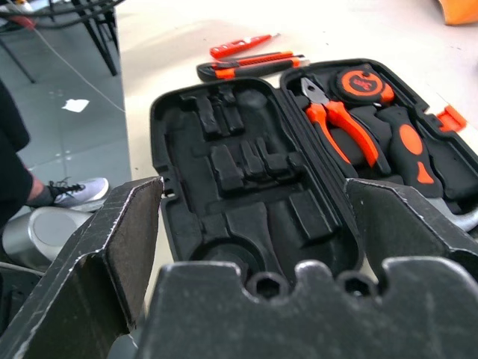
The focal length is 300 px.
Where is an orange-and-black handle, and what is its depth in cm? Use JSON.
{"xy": [407, 149], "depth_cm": 27.6}
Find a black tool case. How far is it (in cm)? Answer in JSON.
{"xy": [256, 201], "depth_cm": 26.7}
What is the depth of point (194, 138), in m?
0.32
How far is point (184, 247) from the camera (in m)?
0.23
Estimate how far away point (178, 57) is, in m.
0.42
